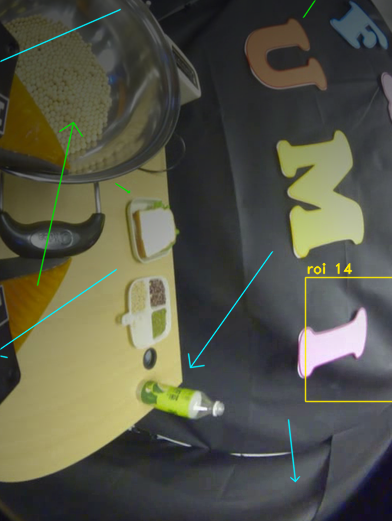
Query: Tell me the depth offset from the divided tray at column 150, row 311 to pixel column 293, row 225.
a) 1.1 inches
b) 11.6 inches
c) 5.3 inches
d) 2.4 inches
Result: c) 5.3 inches
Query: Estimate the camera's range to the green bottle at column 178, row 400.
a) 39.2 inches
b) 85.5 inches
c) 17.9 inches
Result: c) 17.9 inches
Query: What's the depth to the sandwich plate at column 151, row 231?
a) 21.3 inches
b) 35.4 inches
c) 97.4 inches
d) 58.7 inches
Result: a) 21.3 inches
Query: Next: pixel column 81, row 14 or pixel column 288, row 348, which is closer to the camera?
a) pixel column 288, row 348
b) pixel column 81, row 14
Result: b) pixel column 81, row 14
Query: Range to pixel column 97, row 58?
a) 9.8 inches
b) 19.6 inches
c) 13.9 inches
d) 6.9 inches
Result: d) 6.9 inches
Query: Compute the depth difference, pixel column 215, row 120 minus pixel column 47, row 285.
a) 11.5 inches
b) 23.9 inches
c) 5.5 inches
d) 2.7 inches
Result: b) 23.9 inches
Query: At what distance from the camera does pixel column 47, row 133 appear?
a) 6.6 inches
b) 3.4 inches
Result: b) 3.4 inches
